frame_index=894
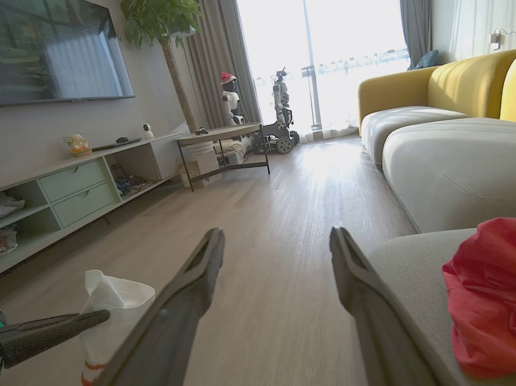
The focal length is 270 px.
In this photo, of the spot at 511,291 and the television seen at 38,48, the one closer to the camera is the spot at 511,291.
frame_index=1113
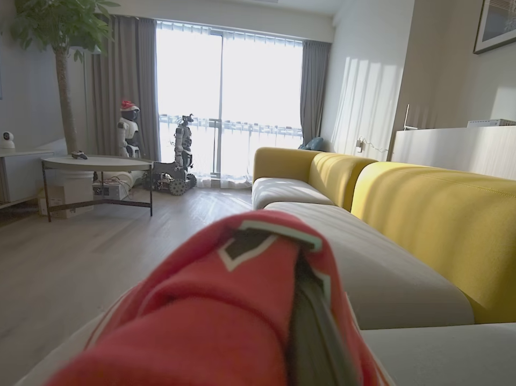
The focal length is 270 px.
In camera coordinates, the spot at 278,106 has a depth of 3.81 m.
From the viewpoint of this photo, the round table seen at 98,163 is 2.09 m away.
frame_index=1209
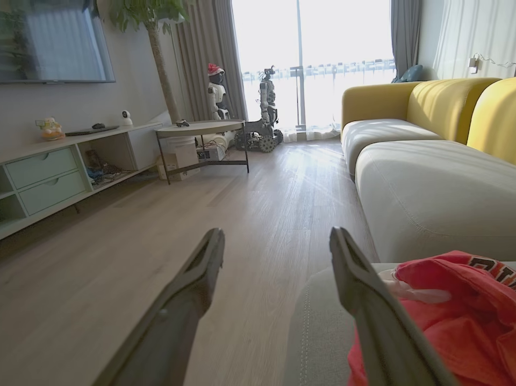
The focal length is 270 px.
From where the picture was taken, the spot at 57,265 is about 1.31 m away.
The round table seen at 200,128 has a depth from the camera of 2.15 m.
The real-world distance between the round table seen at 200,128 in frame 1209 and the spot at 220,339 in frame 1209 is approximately 1.68 m.
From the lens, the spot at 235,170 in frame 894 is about 2.83 m away.
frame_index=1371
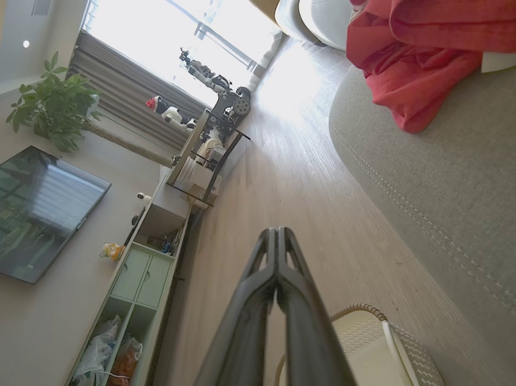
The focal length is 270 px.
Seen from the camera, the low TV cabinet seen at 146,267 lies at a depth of 1.83 m.
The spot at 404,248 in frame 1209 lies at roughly 0.67 m from the camera.
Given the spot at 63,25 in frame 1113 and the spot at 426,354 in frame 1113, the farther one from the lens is the spot at 63,25 in frame 1113.
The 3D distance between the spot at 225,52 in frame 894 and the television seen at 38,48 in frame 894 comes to 2.21 m.
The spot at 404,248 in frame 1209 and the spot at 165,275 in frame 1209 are 0.91 m apart.
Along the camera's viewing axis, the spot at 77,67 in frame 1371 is 3.37 m out.
